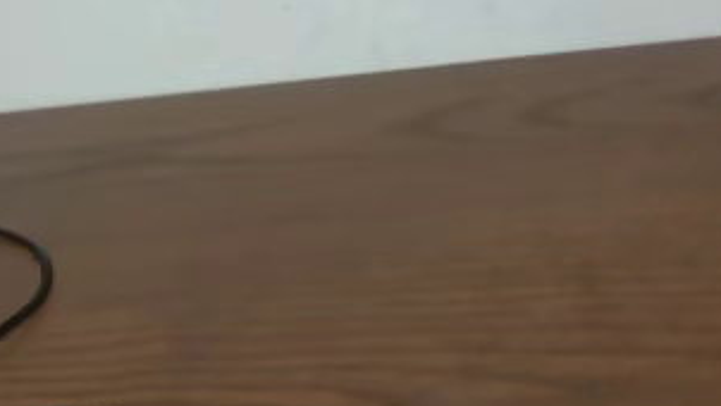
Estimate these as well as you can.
In this image, the surface at x=299, y=20 is behind the surface at x=669, y=132 by roughly 132 mm.
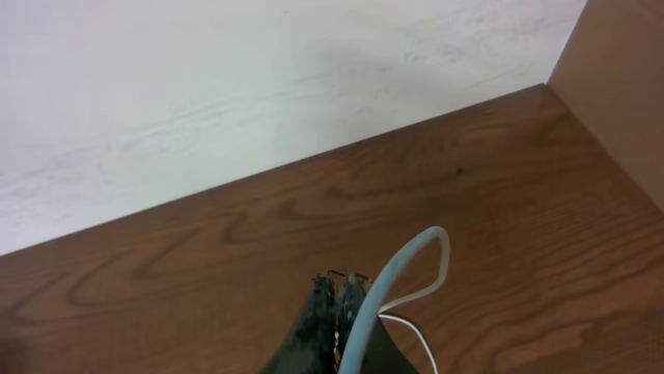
In this image, the surface at x=356, y=157 is behind the surface at x=265, y=29 by roughly 182 mm.
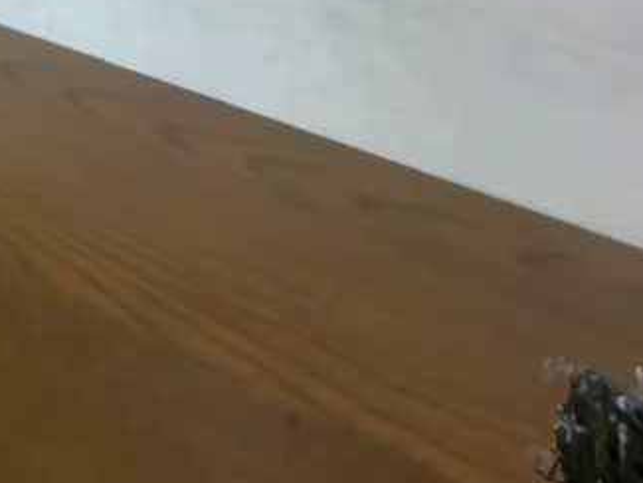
In this image, the surface at x=325, y=365 is behind the surface at x=76, y=390 by roughly 66 mm.
